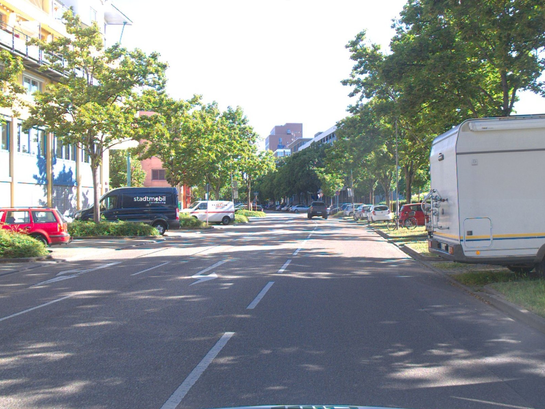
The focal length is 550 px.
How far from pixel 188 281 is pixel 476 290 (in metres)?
5.67

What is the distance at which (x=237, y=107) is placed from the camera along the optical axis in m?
52.3

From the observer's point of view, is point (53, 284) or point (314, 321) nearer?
point (314, 321)

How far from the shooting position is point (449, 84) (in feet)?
46.2

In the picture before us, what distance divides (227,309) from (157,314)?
39.3 inches

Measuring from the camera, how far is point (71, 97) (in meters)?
24.1

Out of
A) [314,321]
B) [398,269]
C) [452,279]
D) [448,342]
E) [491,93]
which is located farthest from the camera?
[491,93]

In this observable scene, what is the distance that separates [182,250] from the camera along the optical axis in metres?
20.5

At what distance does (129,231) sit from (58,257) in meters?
9.32

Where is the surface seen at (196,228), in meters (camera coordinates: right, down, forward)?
(-5.17, 1.59, 37.54)

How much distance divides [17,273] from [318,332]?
1046cm

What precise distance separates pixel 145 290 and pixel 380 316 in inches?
188

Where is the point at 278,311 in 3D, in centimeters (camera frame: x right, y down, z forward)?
(9, 148, 795)

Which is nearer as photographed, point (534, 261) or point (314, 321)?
point (314, 321)

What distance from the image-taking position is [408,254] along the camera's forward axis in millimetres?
17442

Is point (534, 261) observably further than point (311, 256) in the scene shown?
No

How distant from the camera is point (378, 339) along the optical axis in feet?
20.9

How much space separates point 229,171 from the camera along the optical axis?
53223 millimetres

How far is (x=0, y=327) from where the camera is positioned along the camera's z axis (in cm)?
747

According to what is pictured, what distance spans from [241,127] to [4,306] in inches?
1727

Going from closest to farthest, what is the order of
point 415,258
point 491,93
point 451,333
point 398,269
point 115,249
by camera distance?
point 451,333
point 398,269
point 415,258
point 491,93
point 115,249

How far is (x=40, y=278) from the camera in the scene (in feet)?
42.9

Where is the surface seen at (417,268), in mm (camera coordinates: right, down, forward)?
(3623, 1519, 13709)
